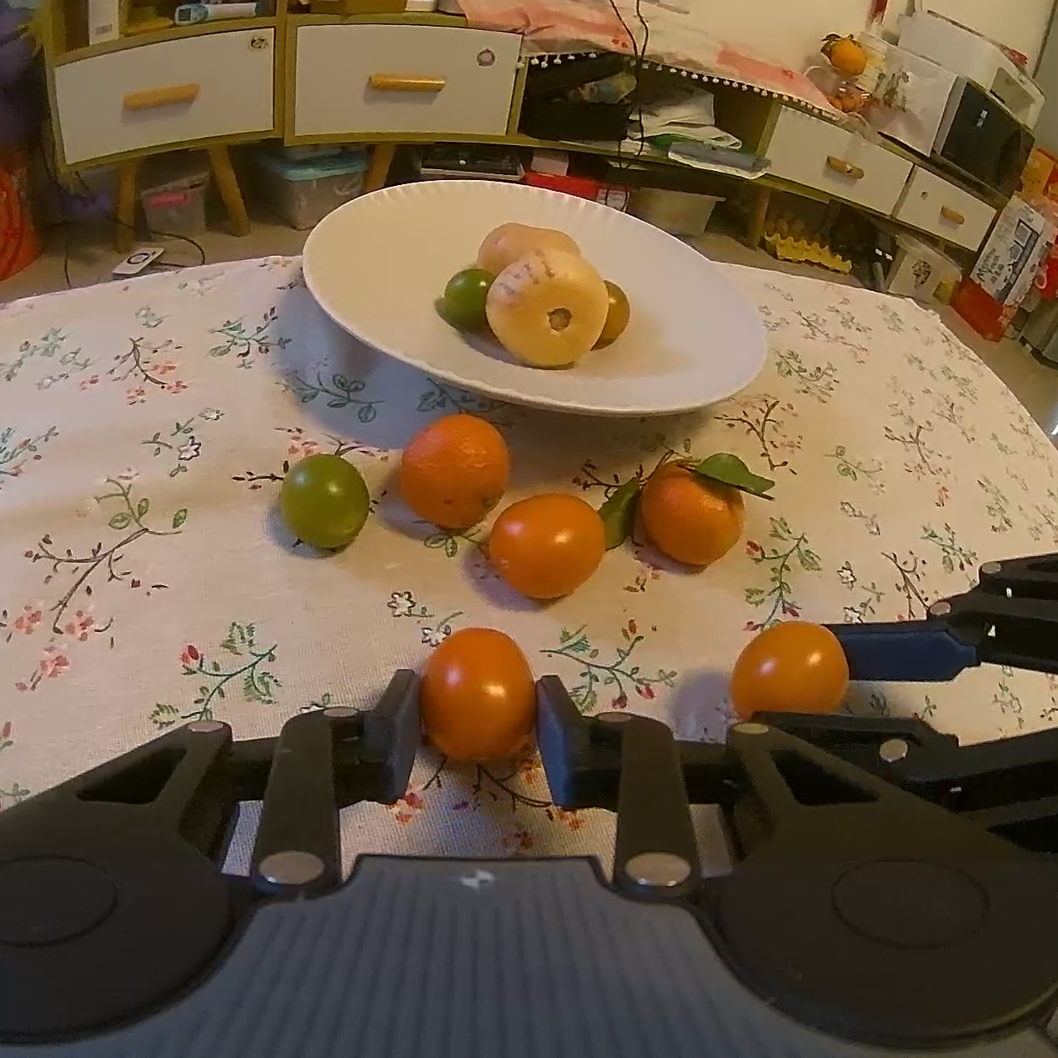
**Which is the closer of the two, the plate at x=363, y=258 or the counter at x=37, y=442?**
Comparing the plate at x=363, y=258 with the counter at x=37, y=442, the nearer to the camera is the counter.

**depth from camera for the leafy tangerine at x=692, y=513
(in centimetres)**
From where the picture was taken, the leafy tangerine at x=692, y=513 is about 20.2 centimetres away.

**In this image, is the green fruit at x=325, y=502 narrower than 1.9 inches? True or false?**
True.

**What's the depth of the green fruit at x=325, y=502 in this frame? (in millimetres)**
In camera coordinates, the green fruit at x=325, y=502 has a depth of 187 millimetres.

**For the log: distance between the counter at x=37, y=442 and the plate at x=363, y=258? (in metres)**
The 3D distance between the counter at x=37, y=442 and the plate at x=363, y=258 comes to 0.164 metres.

